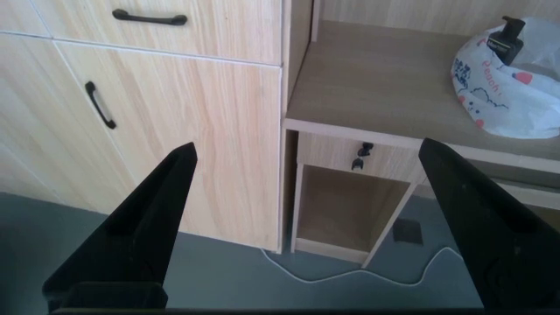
Does point (143, 136) lie farther from the camera than point (543, 95)?
[A] No
[B] Yes
-> B
Find the distance between point (327, 220) and the camera.
[A] 460.5 centimeters
[B] 981.0 centimeters
[C] 101.5 centimeters
[D] 216.2 centimeters
-> C
Please report the distance between the lens and point (334, 277).
[A] 27.8 centimeters
[B] 100.3 centimeters
[C] 52.8 centimeters
[D] 190.7 centimeters
-> B
Distance from camera to point (472, 261): does it exceed 15 centimeters?
[A] Yes
[B] No
-> B
Check which of point (265, 154) and point (235, 274) is farther from the camera.
[A] point (235, 274)
[B] point (265, 154)
-> A
what is distance between point (235, 274) and point (472, 261)
[A] 46.1 centimeters
[B] 9.9 centimeters
[C] 21.3 centimeters
[D] 99.6 centimeters
-> D
In the actual world, point (334, 277) is how far from point (143, 136)?
[A] 27.4 centimeters
[B] 38.5 centimeters
[C] 76.4 centimeters
[D] 54.3 centimeters
-> C
